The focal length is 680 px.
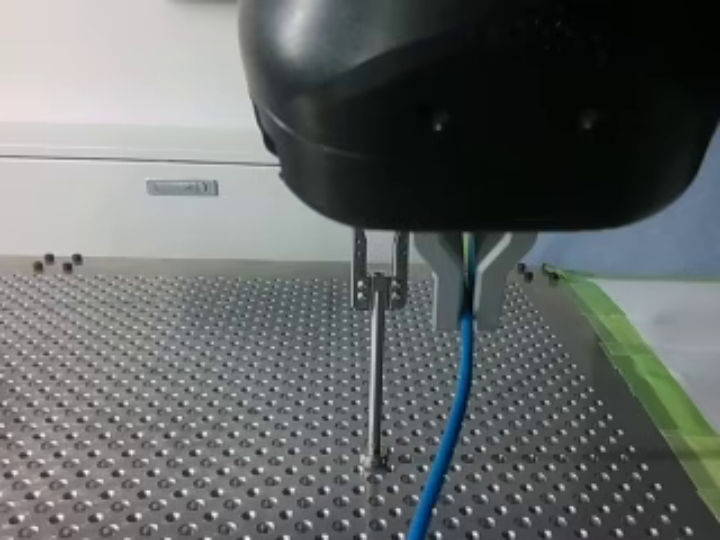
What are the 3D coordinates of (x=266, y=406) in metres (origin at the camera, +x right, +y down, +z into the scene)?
(-0.065, 0.096, 0.485)

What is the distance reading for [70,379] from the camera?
519 mm

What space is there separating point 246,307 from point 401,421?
244 mm

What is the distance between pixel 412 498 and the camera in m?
0.389

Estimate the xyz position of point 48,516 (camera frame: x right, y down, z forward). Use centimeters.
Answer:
(-16.5, 13.1, 37.4)

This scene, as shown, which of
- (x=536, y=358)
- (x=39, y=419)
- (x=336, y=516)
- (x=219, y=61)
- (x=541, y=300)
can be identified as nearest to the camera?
(x=336, y=516)

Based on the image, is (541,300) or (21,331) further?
(541,300)

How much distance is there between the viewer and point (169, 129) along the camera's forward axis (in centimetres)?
141.9

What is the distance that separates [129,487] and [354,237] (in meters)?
0.196

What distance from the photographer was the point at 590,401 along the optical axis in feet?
1.632

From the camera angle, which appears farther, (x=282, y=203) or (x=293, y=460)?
(x=282, y=203)

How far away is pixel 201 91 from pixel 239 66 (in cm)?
9.4

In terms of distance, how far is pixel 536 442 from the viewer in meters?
0.444

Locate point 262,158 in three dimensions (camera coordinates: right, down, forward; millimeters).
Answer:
(-172, -197, 1234)

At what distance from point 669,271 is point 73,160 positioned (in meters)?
0.975

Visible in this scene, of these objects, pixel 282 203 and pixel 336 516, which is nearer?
pixel 336 516

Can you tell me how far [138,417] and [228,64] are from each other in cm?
108.4

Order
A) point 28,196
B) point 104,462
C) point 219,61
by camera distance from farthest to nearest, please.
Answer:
point 219,61
point 28,196
point 104,462

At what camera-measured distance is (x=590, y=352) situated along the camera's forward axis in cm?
57.8

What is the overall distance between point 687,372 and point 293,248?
82.4 centimetres

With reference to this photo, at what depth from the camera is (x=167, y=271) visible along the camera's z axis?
75.1 centimetres

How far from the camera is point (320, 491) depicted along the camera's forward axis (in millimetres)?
397

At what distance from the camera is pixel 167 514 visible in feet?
1.232
